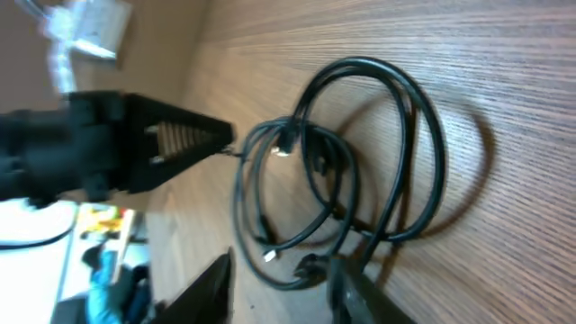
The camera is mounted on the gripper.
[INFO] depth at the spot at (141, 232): 86 inches
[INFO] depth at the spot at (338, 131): 9 inches
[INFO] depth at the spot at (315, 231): 9 inches
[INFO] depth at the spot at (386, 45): 8 inches
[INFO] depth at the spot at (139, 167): 7 inches
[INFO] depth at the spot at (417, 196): 6 inches
